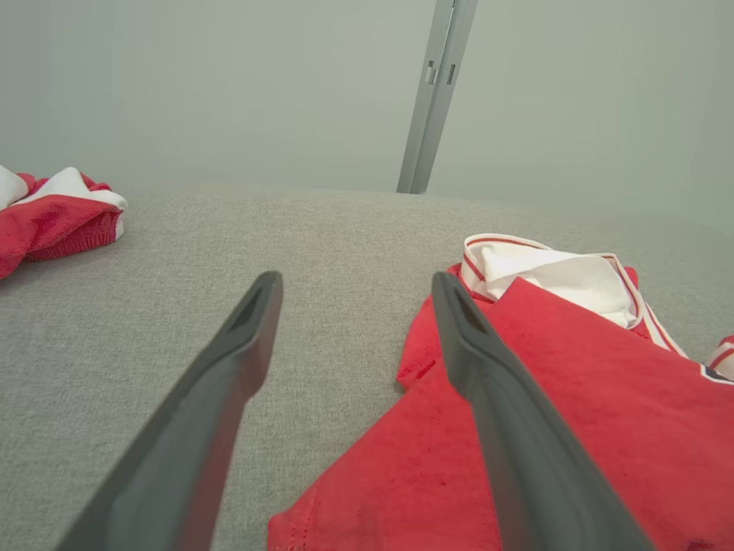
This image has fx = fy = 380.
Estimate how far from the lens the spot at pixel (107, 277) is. roughly 9.7 in
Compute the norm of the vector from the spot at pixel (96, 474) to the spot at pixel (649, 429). roughly 9.6 in
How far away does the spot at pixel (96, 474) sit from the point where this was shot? roughly 6.2 in
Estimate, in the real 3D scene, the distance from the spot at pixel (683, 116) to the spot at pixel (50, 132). roughly 49.0 in
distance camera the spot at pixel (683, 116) roughly 32.6 in
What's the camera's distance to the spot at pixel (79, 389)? roughly 7.2 in
